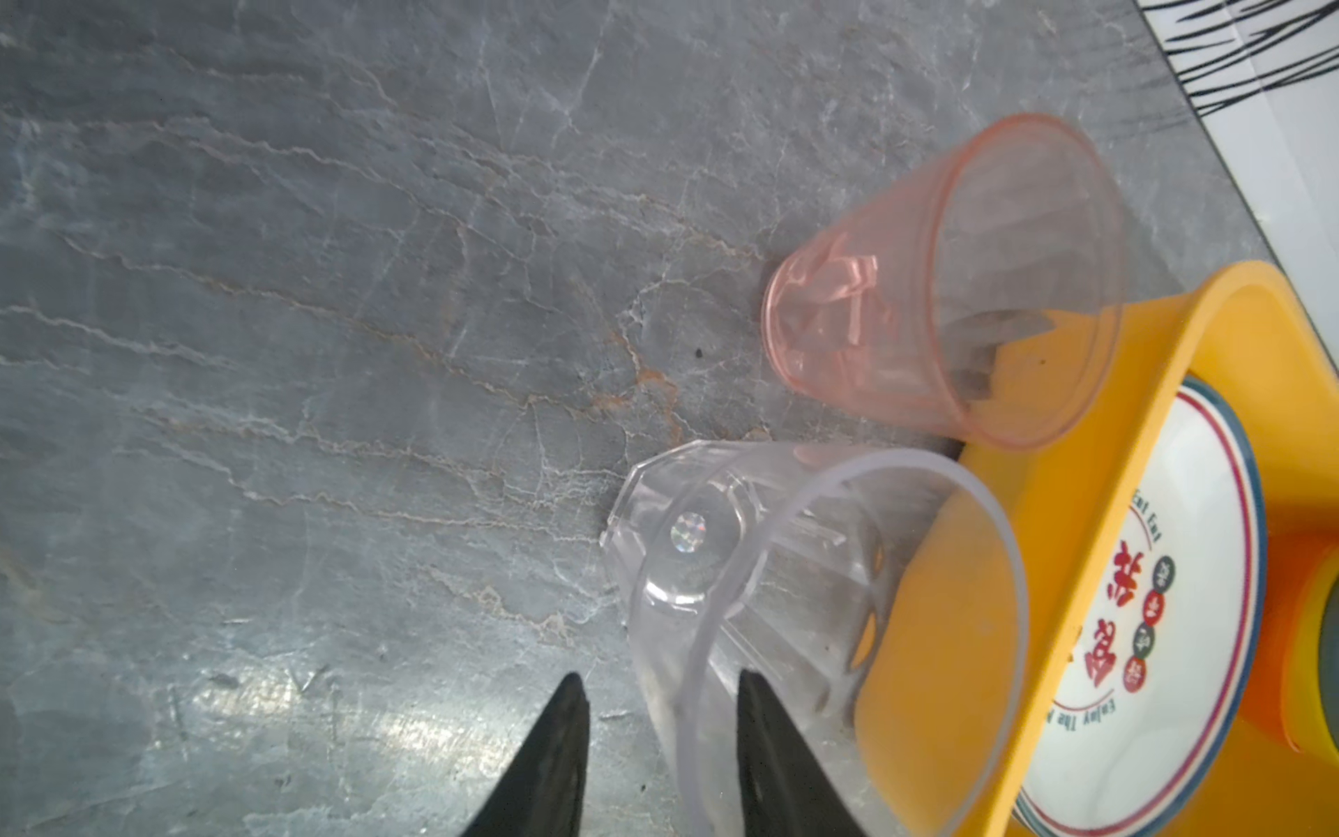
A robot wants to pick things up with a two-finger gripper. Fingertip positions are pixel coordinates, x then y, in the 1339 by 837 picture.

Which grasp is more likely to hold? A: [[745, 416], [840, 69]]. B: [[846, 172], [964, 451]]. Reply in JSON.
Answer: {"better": "B", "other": "slips"}

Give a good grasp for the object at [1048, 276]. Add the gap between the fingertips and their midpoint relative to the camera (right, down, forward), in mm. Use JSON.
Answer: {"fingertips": [[915, 135], [932, 464]], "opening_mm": 90, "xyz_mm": [77, -33, 139]}

